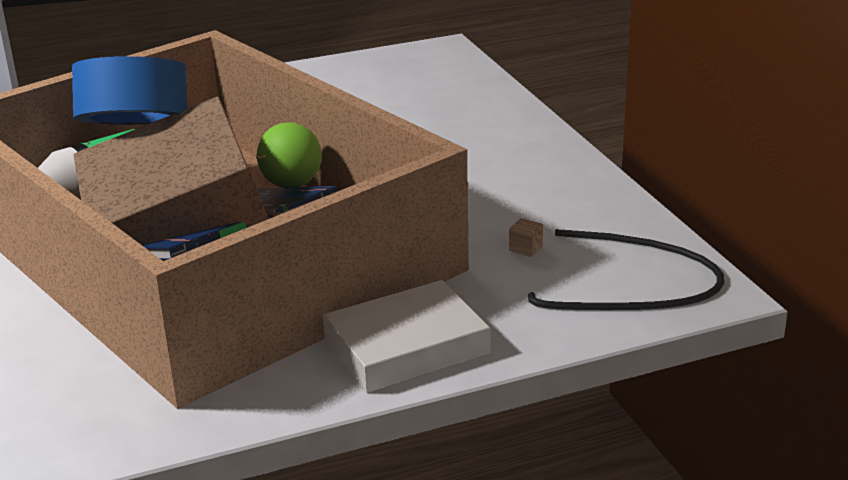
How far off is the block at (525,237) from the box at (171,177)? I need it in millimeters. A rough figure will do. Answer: 317 millimetres
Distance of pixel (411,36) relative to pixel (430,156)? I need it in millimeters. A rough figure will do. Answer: 2490 millimetres
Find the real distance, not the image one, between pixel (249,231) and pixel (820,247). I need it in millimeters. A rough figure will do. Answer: 752 millimetres
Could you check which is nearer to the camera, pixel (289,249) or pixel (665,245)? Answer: Pixel (289,249)
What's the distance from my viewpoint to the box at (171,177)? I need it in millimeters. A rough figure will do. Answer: 1067 millimetres
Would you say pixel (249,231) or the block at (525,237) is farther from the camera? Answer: The block at (525,237)
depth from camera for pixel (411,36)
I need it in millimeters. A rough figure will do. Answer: 3493 millimetres
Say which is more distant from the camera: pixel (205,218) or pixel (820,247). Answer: Pixel (820,247)
